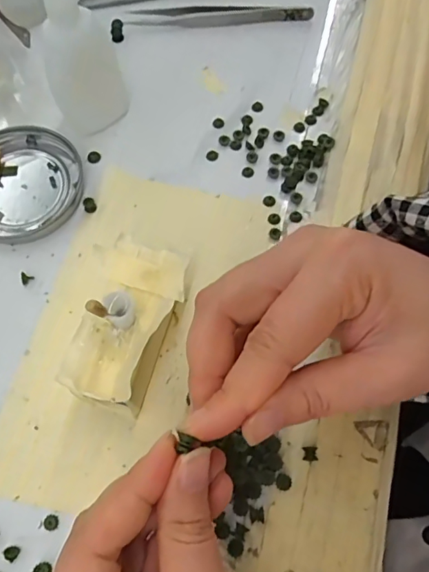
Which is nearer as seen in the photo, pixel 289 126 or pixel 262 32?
pixel 289 126

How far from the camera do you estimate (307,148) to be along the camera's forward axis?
12.05 inches

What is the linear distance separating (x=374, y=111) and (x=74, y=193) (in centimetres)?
19.2

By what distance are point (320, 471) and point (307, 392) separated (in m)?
0.09

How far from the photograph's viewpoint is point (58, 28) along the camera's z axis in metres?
0.27

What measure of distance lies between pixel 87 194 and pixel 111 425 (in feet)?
0.47

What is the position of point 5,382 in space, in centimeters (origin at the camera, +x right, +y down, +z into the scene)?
(-11.3, 5.3, 24.8)

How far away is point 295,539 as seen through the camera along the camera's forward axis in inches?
8.46

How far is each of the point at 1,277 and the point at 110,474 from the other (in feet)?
0.43

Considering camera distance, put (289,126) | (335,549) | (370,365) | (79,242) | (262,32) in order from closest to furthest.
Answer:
1. (370,365)
2. (335,549)
3. (79,242)
4. (289,126)
5. (262,32)

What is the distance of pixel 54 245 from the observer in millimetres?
283

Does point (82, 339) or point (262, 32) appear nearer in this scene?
point (82, 339)

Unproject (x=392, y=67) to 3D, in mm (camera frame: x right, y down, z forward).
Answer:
(112, -135, 325)

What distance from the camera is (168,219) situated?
0.956 feet

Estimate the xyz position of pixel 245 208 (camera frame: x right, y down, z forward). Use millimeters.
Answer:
(18, -44, 294)

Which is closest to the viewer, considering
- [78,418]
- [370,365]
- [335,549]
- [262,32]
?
[370,365]

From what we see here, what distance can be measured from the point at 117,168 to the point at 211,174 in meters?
0.06

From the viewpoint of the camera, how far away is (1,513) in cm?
22.1

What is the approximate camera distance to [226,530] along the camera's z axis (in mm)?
215

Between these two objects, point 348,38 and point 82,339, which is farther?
point 348,38

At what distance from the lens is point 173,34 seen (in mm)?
354

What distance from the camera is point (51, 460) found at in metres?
0.23

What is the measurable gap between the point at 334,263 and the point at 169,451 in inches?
3.27
